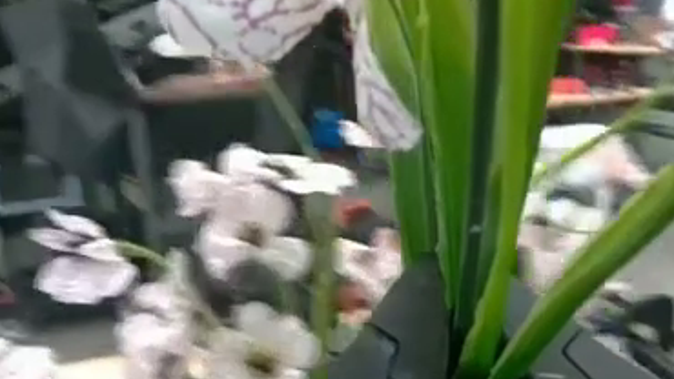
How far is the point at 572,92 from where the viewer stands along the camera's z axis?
125.77 inches

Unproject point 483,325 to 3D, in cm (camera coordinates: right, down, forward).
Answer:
(1.9, 1.8, 7.6)

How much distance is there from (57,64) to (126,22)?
43 mm

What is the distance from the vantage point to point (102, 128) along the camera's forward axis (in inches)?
9.53

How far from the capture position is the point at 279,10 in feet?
0.328

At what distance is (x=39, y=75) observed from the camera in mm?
225

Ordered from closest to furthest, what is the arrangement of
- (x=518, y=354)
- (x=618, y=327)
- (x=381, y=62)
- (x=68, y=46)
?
(x=518, y=354) → (x=381, y=62) → (x=68, y=46) → (x=618, y=327)

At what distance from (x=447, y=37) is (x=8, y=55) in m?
0.219

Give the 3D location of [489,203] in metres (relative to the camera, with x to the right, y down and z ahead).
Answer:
(0.021, 0.002, 0.078)

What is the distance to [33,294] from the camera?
249.3cm

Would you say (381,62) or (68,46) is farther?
(68,46)

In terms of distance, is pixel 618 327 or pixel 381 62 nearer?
pixel 381 62

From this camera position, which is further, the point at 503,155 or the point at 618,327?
the point at 618,327

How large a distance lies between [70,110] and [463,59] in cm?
18.7

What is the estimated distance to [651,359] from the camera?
561 mm

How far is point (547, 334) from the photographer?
2.64 inches

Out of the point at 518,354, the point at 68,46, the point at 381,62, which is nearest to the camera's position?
the point at 518,354

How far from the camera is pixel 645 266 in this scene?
2.634 m

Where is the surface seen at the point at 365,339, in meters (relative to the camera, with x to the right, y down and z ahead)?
(0.004, 0.018, 0.071)

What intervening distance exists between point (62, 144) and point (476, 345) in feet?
0.598

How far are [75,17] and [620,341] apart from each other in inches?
23.21

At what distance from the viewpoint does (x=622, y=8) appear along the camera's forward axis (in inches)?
162.24
